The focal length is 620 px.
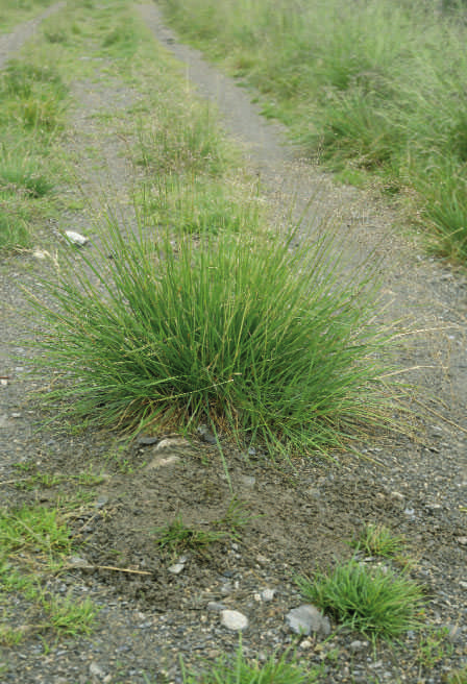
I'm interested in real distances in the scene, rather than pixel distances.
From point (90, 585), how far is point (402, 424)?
172cm

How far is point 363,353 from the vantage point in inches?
119

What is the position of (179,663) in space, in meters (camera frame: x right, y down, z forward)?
(-0.16, 0.96, 1.86)

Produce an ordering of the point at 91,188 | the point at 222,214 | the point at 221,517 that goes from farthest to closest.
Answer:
the point at 91,188, the point at 222,214, the point at 221,517

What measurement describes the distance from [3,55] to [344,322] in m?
10.5

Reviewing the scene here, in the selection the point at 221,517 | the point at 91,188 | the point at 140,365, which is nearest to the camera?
the point at 221,517

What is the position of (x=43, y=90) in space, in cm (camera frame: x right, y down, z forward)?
(-249, -329, 815)

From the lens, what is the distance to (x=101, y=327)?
2.89 metres

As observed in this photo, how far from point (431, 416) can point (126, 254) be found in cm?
176

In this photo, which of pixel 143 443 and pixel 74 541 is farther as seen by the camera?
pixel 143 443

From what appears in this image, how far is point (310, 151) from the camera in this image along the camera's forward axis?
696cm

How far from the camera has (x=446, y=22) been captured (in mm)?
7398

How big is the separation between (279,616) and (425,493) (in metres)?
0.96

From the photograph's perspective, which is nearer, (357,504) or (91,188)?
(357,504)

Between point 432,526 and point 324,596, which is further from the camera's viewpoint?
point 432,526

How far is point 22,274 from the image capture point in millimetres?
4445

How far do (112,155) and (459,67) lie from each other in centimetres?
368

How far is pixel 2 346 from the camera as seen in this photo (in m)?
3.52

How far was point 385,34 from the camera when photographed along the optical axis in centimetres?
791

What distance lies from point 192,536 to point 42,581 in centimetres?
52

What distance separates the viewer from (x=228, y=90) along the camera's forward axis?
1016 cm

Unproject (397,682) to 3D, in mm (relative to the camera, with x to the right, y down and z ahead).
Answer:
(485, 1006, 1844)

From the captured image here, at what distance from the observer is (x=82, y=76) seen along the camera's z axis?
1032cm
